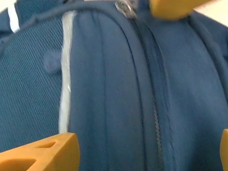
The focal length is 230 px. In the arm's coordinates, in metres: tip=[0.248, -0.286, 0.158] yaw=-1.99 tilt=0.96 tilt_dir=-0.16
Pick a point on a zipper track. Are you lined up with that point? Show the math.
Zipper track: pixel (154, 111)
Going straight down, the gripper lands at: (157, 143)
Error right in the image: about 0.000 m
Error up in the image: about 0.014 m
Image right, in the arm's axes = (cos(yaw), sin(yaw)) = (cos(-1.99), sin(-1.99)) = (-0.407, -0.913)
Image up, in the arm's axes = (-sin(yaw), cos(yaw)) = (0.913, -0.407)
Move = error right * image right + error up * image up = 0.000 * (-0.407, -0.913) + 0.014 * (0.913, -0.407) = (0.013, -0.006) m
Goal = tip + move = (0.248, -0.286) + (0.013, -0.006) = (0.261, -0.292) m
Length of the move = sqrt(0.013^2 + (-0.006)^2) = 0.014 m
Lined up (within 0.02 m)? 0.014 < 0.02, so yes
